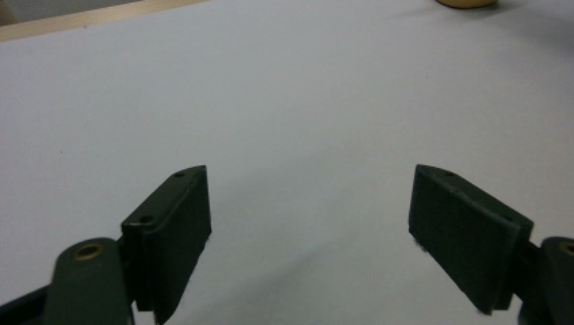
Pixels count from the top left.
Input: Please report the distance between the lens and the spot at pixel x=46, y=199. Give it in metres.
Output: Looks like 0.166 m.
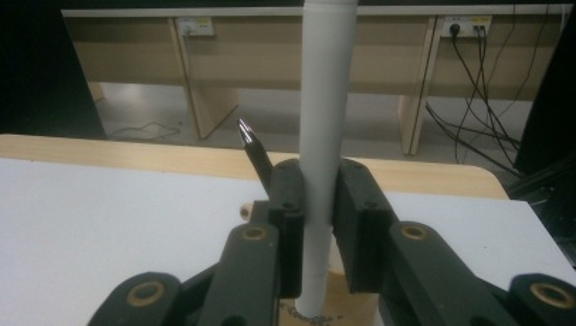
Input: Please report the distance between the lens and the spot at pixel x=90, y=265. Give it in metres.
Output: Looks like 0.265 m.
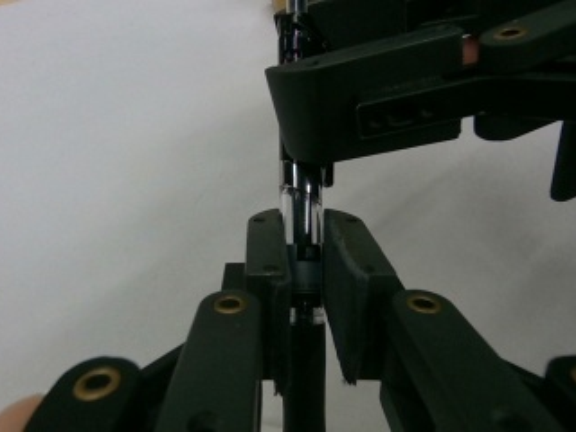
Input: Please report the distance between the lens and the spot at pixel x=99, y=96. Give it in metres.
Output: Looks like 0.243 m.
